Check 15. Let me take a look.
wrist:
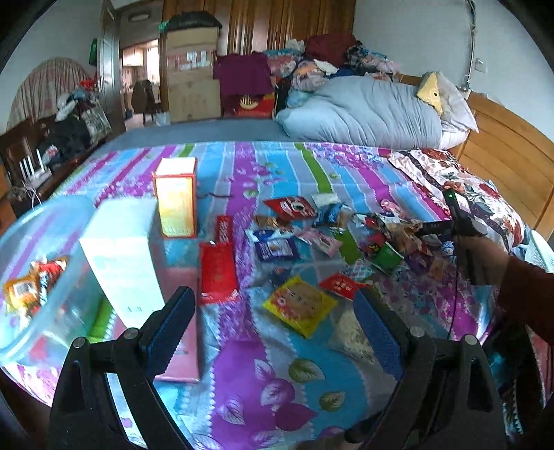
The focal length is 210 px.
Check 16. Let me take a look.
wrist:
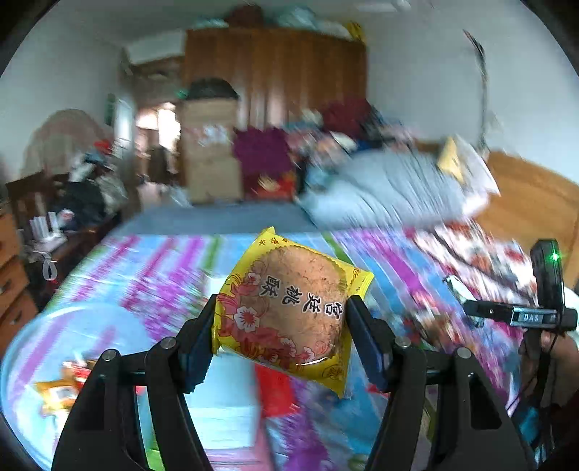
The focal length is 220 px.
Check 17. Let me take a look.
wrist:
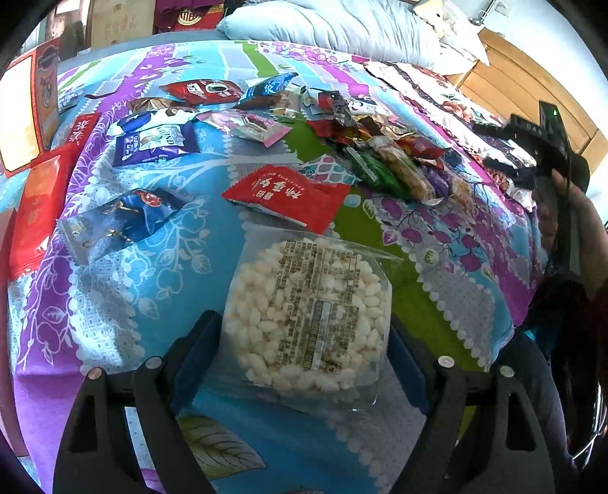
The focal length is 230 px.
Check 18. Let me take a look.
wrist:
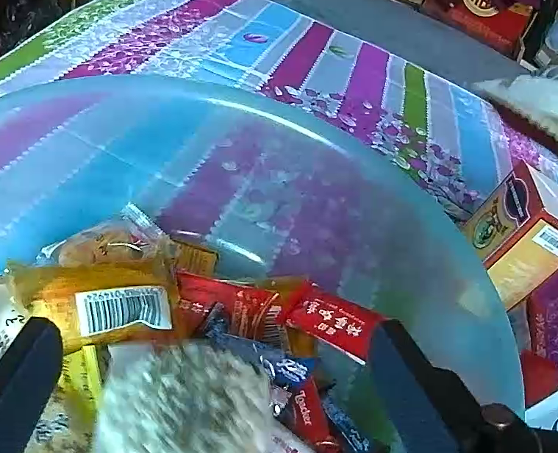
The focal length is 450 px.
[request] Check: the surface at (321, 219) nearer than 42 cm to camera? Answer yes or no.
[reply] yes
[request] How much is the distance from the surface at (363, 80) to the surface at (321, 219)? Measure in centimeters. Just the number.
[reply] 45.0
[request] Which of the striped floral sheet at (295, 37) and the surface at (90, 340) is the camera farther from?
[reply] striped floral sheet at (295, 37)
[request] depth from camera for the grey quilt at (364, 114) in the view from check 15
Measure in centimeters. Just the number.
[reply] 85.6
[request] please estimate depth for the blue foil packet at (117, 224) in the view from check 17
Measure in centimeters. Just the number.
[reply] 9.4
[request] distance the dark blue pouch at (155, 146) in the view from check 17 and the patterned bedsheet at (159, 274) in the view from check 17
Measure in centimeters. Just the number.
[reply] 11.4
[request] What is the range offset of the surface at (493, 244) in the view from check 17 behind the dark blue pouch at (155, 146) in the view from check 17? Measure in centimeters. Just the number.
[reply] 7.6
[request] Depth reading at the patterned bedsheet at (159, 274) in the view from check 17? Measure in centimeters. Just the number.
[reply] 11.1
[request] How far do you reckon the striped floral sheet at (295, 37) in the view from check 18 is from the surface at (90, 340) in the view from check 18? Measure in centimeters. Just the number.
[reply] 66.8
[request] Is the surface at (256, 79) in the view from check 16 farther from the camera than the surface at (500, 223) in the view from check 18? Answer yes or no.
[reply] yes
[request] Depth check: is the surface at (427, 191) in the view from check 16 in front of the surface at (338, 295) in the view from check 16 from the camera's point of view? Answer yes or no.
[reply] no
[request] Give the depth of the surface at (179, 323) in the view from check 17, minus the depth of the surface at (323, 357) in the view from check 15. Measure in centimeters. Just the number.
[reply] -14.1
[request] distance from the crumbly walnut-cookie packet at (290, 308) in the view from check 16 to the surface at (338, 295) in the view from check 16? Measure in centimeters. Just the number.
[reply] 2.6
